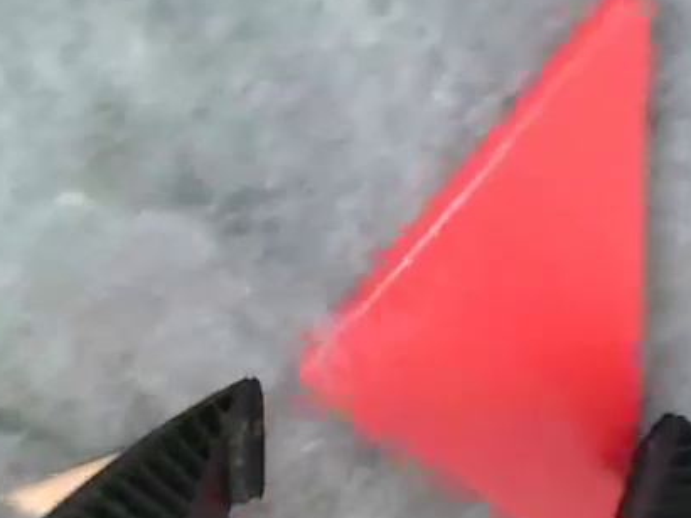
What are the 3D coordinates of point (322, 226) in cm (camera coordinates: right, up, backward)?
(-0.3, 0.5, -11.4)

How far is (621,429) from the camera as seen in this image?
12.5 centimetres

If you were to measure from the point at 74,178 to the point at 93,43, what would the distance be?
0.79 inches

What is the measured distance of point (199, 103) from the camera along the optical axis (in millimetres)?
105

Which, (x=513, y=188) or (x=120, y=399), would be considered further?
(x=120, y=399)

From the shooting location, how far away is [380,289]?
4.52 inches

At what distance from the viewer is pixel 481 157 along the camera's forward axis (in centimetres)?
10.7

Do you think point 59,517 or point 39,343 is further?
point 39,343

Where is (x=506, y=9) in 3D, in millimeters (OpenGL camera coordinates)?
(20, 31, -99)

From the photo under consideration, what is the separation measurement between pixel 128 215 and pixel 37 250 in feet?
0.053

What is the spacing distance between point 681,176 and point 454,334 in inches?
1.50

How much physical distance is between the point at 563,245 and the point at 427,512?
0.187ft

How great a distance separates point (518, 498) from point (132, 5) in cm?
9.9

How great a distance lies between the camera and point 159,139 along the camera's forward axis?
10.8cm

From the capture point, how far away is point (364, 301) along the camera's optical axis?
11.6 cm

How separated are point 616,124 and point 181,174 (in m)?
0.060

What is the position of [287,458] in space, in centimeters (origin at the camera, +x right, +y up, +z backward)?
(-1.0, -3.5, -13.4)

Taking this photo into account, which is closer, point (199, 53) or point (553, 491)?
point (199, 53)

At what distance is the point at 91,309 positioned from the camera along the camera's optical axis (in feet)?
0.397

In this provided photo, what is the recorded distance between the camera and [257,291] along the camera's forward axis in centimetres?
11.9

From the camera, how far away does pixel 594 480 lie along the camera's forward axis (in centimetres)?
12.9
